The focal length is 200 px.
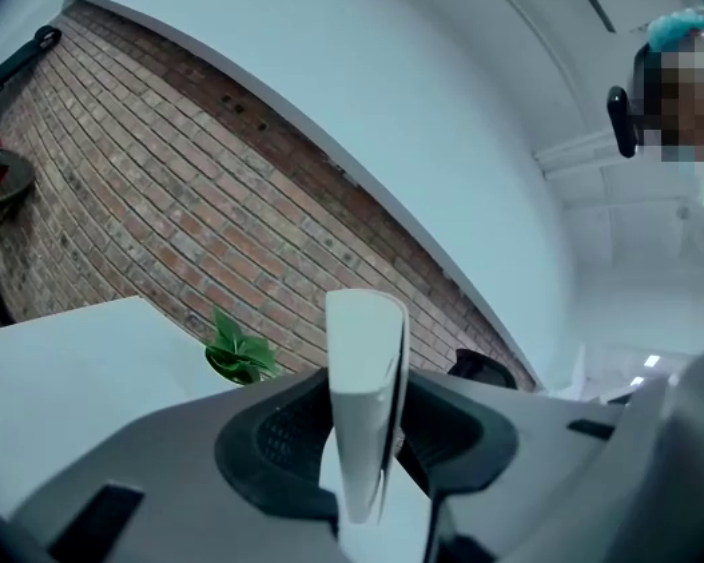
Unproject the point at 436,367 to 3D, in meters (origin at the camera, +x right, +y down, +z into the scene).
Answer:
(0.429, 0.449, 0.958)

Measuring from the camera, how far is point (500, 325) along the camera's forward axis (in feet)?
3.224

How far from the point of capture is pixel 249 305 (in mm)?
620

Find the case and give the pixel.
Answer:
(362, 381)

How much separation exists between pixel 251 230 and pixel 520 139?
1823mm

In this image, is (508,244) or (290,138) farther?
(508,244)

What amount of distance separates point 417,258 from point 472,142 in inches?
26.68

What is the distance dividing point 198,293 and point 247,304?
0.530 ft

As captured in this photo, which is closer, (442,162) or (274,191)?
(274,191)

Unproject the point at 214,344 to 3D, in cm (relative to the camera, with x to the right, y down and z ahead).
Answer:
(-22.1, 10.2, 28.9)

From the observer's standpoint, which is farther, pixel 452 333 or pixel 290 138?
pixel 452 333

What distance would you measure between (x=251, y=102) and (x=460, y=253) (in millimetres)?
1015

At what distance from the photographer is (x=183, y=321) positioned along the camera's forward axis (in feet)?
1.787

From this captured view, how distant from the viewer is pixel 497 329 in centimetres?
104.3

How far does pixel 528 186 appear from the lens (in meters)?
1.034

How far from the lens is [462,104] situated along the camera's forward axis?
756mm

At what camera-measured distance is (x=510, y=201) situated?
93.2 cm

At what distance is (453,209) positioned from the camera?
0.744 metres
